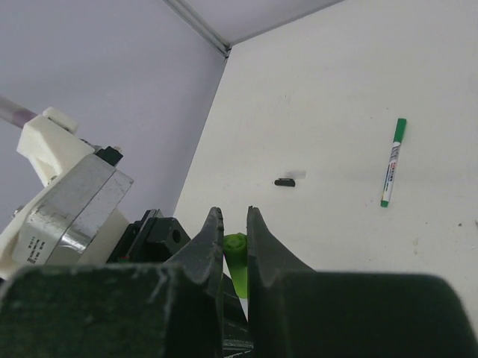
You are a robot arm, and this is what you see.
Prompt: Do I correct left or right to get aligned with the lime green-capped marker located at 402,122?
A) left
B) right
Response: B) right

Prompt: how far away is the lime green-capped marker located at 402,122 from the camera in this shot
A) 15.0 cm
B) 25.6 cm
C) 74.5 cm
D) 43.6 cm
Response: D) 43.6 cm

